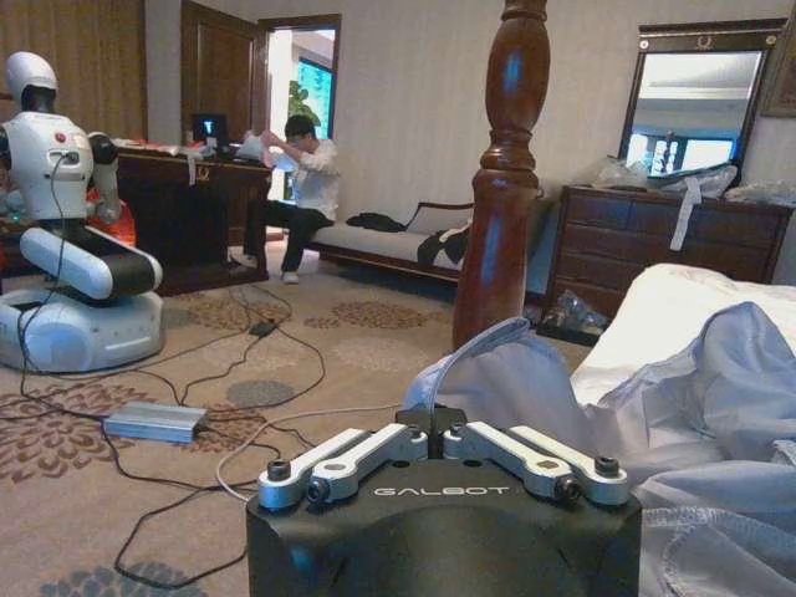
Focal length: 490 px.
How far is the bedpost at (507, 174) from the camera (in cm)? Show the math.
Real span: about 7.9 cm
Edge pixels: (480, 171), (536, 179)
Span in pixels = sqrt((536 - 480)^2 + (179 - 171)^2) = 57 px
Distance from the camera = focal length * real span / span in pixels = 490 * 7.9 / 57 = 67.9 cm
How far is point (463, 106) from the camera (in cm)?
372.3
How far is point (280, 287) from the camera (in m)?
3.32
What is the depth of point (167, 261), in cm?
295.3
